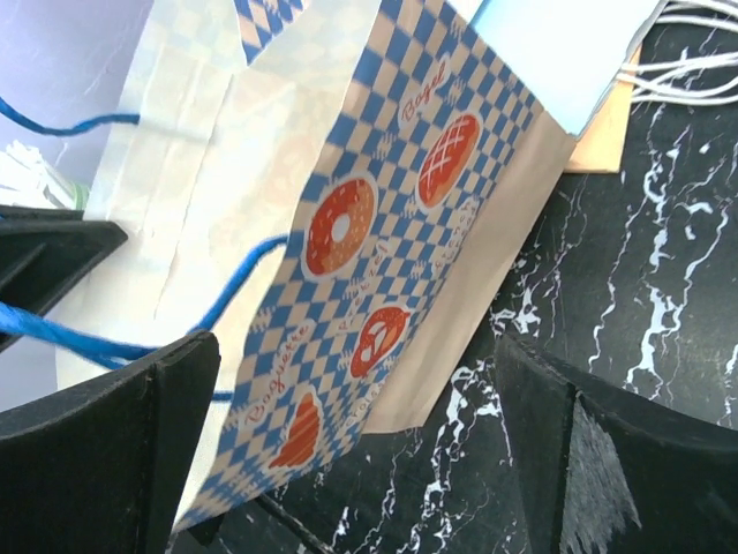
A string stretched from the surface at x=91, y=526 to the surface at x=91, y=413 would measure 1.9 centimetres.
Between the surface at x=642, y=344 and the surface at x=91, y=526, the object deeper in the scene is the surface at x=642, y=344.
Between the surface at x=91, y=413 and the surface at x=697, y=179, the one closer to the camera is the surface at x=91, y=413.
